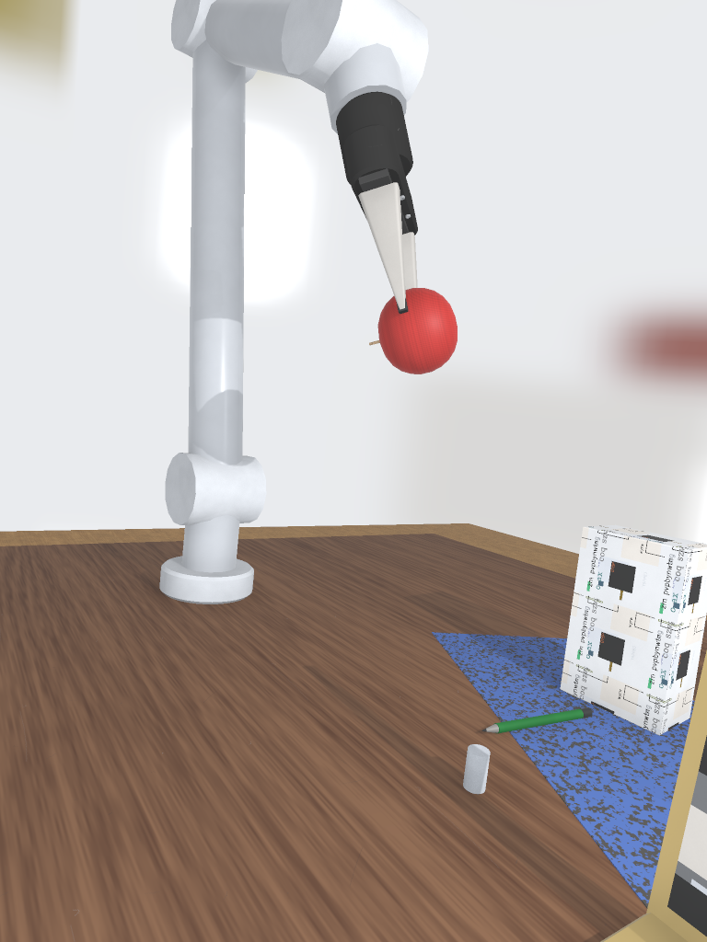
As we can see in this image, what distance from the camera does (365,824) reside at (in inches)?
14.37

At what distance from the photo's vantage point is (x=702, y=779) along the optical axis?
0.967 ft

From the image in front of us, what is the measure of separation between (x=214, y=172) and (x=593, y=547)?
647 mm

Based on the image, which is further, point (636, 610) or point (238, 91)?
point (238, 91)

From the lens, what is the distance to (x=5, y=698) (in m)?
0.47

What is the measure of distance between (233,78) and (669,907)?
3.074 ft

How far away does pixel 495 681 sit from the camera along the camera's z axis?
1.962ft

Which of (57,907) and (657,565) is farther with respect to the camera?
(657,565)

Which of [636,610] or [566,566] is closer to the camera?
[636,610]

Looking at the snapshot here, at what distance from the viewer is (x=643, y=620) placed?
0.53m

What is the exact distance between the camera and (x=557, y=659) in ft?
2.22

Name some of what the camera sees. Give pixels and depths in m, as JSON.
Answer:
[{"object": "cap", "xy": [476, 769], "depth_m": 0.406}, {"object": "pen", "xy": [539, 720], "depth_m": 0.510}]

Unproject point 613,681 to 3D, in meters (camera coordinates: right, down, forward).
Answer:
(0.243, 0.197, 0.552)

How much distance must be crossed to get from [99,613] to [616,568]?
55.1cm

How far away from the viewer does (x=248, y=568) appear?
0.80 m

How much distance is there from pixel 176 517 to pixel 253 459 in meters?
0.13

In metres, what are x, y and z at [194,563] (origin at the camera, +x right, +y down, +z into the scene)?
(-0.204, 0.119, 0.756)

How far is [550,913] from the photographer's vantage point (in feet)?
1.02
